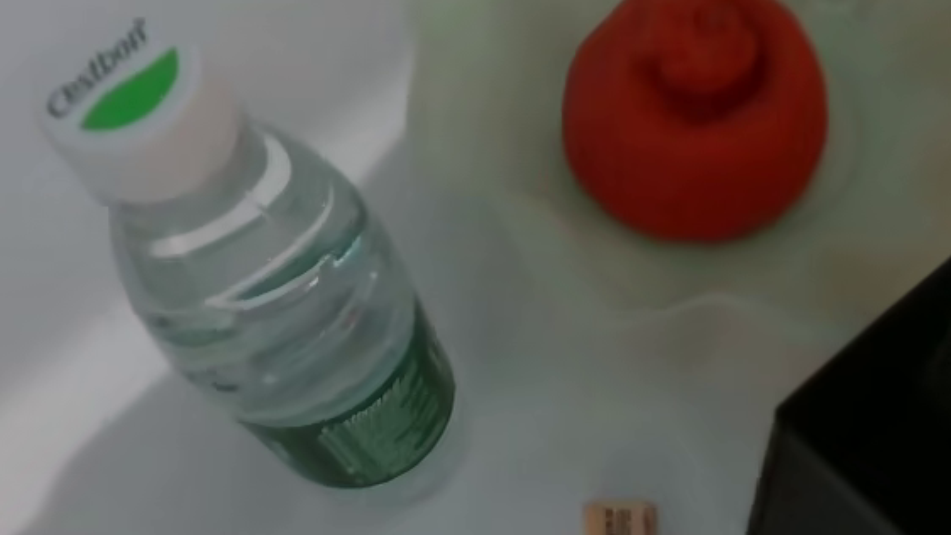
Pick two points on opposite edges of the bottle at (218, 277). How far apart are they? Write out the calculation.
Real size ≈ 5.3 cm
Opposite edges: (148, 327), (350, 185)
Size in the image = sqrt((350 - 148)^2 + (327 - 185)^2) = 247 px
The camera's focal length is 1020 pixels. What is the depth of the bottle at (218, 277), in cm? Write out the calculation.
Depth = focal length * real size / size in the image = 1020 * 5.3 / 247 = 21.9 cm
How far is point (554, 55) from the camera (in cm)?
37.1
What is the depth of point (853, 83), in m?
0.37
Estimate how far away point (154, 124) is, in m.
0.17
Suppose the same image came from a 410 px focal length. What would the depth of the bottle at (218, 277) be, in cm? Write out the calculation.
Depth = focal length * real size / size in the image = 410 * 5.3 / 247 = 8.8 cm
